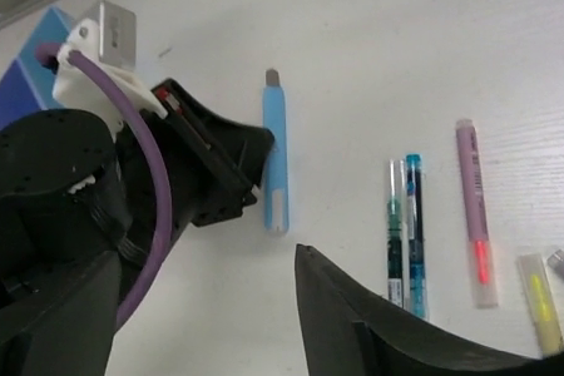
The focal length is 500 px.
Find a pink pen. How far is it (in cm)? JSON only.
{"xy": [485, 293], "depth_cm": 30.1}
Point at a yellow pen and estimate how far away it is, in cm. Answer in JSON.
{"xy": [532, 268], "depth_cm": 28.5}
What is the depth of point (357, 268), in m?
0.35
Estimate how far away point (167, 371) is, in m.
0.43
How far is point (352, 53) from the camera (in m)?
0.39
